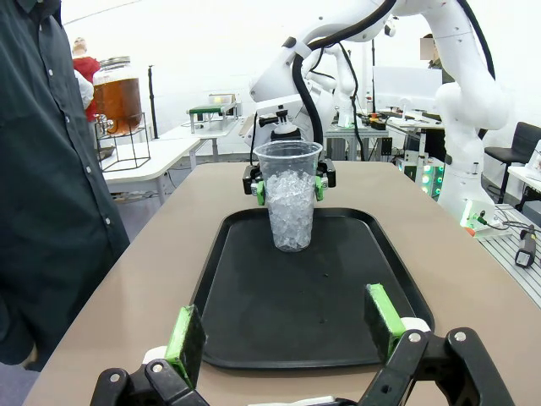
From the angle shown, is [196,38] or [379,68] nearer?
[379,68]

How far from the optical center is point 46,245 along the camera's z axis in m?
0.35

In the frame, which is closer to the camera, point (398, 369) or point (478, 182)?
point (398, 369)

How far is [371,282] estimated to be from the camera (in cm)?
36.9

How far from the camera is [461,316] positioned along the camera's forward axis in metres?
0.29

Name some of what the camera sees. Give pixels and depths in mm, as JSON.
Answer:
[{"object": "cup", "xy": [289, 199], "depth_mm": 400}, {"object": "tray", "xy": [296, 313], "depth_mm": 327}]

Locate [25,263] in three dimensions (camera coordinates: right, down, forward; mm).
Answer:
(-334, 75, 316)

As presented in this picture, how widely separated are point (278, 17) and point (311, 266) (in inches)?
135.32

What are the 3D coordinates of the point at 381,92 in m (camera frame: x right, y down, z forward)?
(0.911, -0.952, 2.299)

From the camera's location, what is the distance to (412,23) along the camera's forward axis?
114.54 inches

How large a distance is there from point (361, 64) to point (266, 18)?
123.2 cm

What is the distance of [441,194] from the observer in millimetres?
785

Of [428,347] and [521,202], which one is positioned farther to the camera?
[521,202]

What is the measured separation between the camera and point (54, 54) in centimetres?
35.0

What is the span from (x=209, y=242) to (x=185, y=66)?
3421 millimetres

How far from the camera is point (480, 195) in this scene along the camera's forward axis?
702 millimetres

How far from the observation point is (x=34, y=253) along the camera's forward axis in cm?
32.8

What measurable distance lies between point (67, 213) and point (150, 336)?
0.23m
